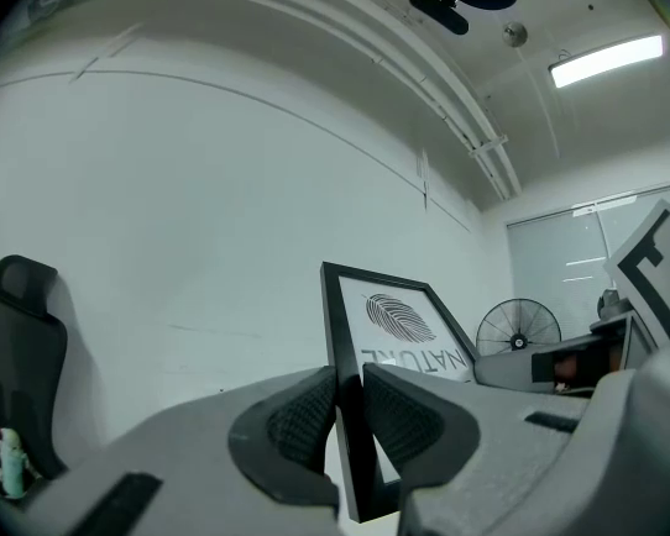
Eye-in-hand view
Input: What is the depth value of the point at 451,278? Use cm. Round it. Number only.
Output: 138
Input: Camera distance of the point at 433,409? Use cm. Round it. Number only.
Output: 5
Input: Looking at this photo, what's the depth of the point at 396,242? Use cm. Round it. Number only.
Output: 108
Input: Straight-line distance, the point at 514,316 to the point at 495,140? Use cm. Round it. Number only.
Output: 169
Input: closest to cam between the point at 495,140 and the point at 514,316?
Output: point at 495,140
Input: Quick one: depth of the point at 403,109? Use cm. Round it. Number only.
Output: 155
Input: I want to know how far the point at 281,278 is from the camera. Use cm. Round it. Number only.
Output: 72
